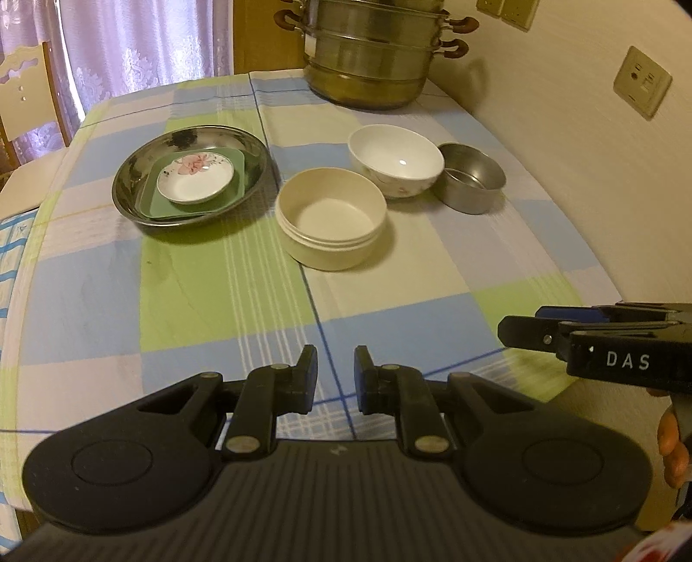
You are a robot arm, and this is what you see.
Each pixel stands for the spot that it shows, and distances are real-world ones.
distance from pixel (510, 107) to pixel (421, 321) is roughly 52.3 cm
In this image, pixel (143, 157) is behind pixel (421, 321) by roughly 6.4 cm.
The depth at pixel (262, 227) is 37.3 cm.
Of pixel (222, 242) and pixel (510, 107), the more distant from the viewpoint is pixel (510, 107).
